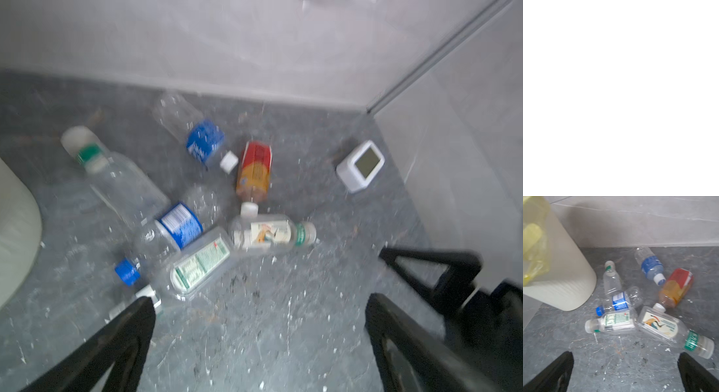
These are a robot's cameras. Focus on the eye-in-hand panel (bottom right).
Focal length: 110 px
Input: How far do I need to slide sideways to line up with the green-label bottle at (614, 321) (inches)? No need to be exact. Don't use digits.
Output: one inch to the left
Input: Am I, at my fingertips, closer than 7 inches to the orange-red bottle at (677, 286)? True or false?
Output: false
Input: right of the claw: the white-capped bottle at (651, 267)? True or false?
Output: true
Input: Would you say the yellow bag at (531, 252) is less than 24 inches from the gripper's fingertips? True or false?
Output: true
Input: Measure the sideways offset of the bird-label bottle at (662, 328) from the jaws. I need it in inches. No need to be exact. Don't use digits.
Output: three inches to the right
